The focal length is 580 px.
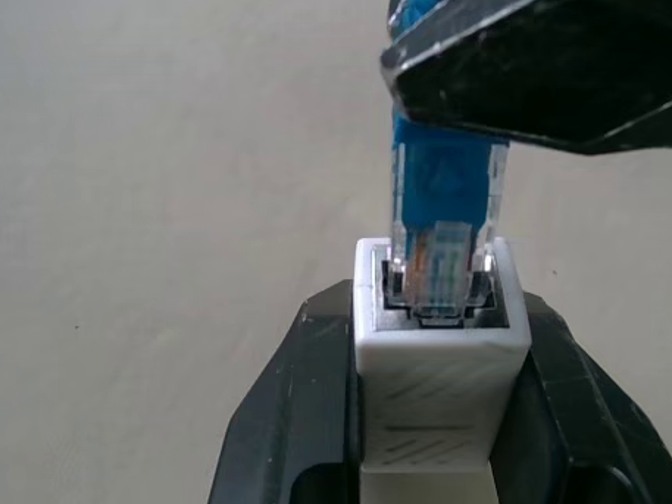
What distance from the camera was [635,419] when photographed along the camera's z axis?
6.1 centimetres

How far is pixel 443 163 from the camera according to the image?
0.201ft

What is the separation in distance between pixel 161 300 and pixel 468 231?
0.059 metres

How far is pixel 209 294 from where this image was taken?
0.101 metres

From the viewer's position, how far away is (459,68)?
0.052 meters

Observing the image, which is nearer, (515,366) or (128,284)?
(515,366)

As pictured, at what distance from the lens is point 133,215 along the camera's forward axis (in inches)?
4.15

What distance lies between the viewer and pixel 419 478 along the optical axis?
0.087 meters

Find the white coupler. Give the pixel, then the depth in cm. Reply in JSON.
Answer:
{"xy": [437, 378], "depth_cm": 7.0}

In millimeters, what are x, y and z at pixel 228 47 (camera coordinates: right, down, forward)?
(-21, -41, 117)

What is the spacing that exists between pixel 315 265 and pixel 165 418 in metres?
0.036

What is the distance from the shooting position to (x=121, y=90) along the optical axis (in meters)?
0.112

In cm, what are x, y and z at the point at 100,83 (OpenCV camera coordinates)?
(-4.4, -3.2, 11.2)

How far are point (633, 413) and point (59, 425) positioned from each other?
0.272ft

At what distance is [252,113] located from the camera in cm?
11.3

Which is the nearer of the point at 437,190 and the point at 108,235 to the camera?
the point at 437,190
